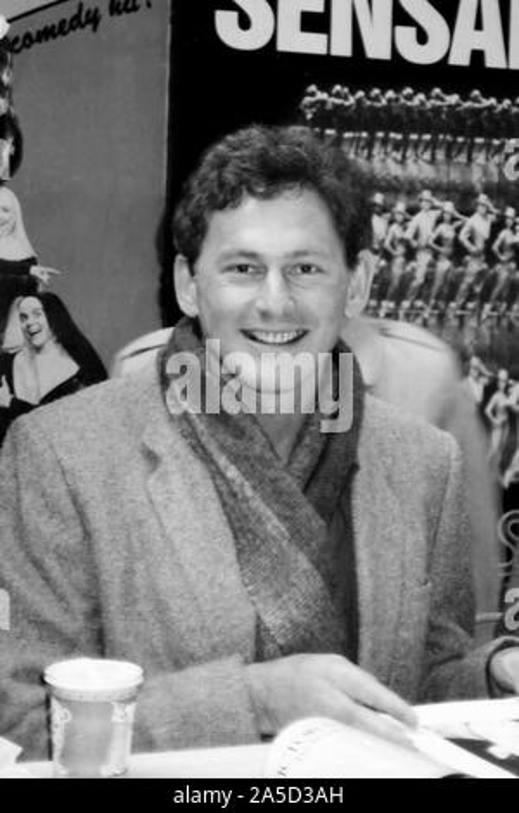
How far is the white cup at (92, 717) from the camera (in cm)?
148.3
